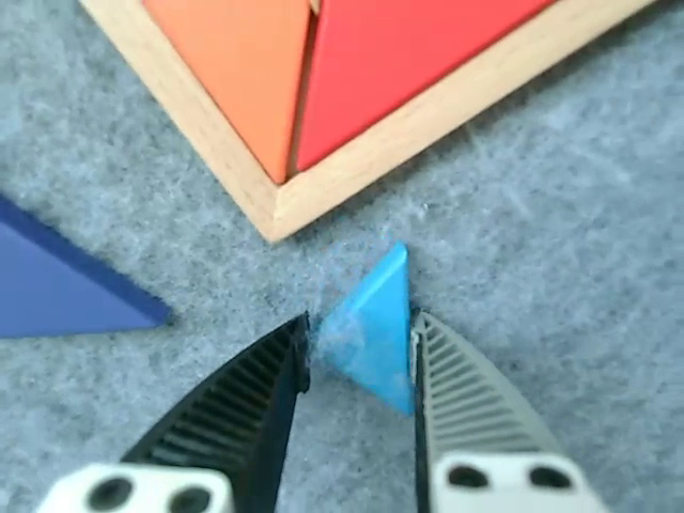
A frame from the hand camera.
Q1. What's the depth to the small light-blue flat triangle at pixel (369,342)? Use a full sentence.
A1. The depth of the small light-blue flat triangle at pixel (369,342) is 0.112 metres.

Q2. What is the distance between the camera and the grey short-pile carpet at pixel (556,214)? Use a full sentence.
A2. Along the camera's viewing axis, the grey short-pile carpet at pixel (556,214) is 0.108 metres out.

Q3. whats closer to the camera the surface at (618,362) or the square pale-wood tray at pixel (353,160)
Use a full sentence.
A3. The surface at (618,362) and the square pale-wood tray at pixel (353,160) differ in depth, and the closer of them is the square pale-wood tray at pixel (353,160).

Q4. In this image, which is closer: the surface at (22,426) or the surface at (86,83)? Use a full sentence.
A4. Of the surface at (22,426) and the surface at (86,83), the lower depth value goes to the surface at (86,83).

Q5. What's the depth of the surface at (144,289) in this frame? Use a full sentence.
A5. The surface at (144,289) has a depth from the camera of 0.121 metres.

